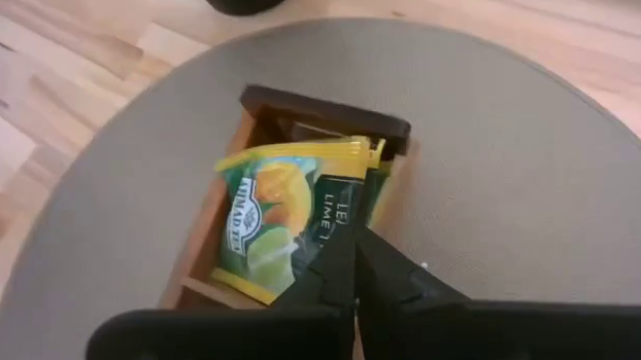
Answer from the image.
The camera sees point x=614, y=151 at a depth of 6.5 inches.
In this photo, of point x=504, y=256 and point x=283, y=235, the one closer to the camera is point x=283, y=235.
From the camera's viewpoint, the farther of point x=292, y=121 and point x=191, y=103 is point x=191, y=103.
Measured from the camera, point x=531, y=20 is 7.7 inches away.
Measured from the camera, point x=545, y=181 is 6.5 inches away.
Point x=283, y=235 lies at a distance from point x=614, y=151 of about 6.6 inches.
